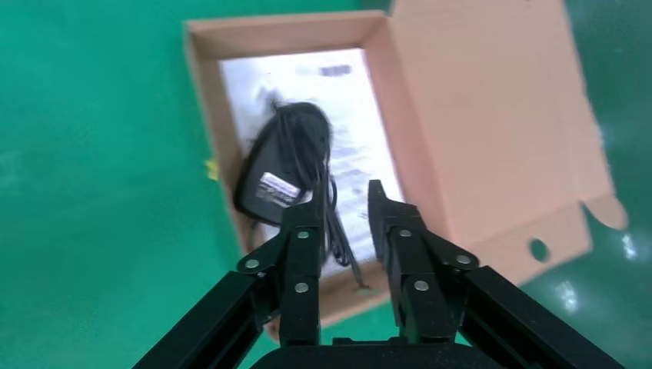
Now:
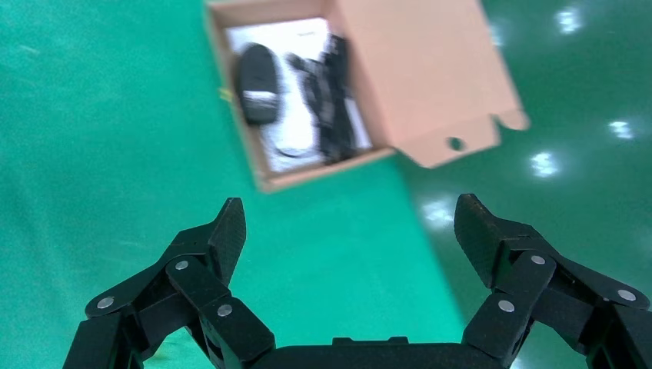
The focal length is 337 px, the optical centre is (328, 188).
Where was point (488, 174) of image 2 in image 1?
hidden
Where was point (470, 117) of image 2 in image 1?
[556, 208]
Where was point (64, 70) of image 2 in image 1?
out of view
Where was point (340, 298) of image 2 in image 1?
out of view
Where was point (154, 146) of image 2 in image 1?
[91, 263]
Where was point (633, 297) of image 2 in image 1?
on the gripper
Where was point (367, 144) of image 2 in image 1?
hidden
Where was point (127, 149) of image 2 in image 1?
[39, 272]
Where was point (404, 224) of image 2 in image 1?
hidden
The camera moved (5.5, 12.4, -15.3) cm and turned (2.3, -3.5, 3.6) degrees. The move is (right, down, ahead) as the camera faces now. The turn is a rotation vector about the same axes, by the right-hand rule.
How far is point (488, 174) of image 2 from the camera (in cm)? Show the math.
Same point in image 1: hidden, so can't triangulate
Depth ≈ 57.0 cm
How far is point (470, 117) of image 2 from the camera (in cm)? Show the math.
Same point in image 1: (556, 208)
Lens distortion: small
Without the rotation = (556, 208) rotated by (-2.3, 3.5, -3.6) degrees = (589, 207)
Parallax in x = 589 - 470 = 119 px
Pixels from centre = 589 - 328 = 261 px
Depth = (focal length × move right - pixels from centre × move ahead) / parallax = (337 × 5.5 - 261 × (-15.3)) / 119 = (1853.5 - (-3993.3)) / 119 = 5846.8 / 119 = 49.1 cm
